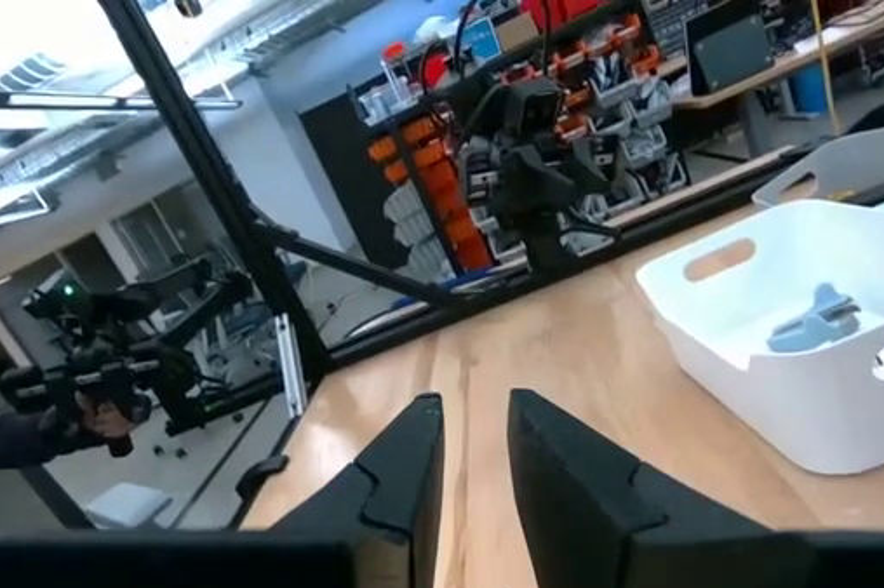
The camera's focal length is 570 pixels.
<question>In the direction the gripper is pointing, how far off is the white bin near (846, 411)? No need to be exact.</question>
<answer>Roughly 14 cm ahead of the tips.</answer>
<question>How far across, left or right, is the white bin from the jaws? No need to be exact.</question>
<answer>Probably 20 cm to the right.</answer>
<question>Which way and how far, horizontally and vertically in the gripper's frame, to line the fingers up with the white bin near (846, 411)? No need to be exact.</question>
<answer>It's 20 cm to the right and 8 cm down.</answer>
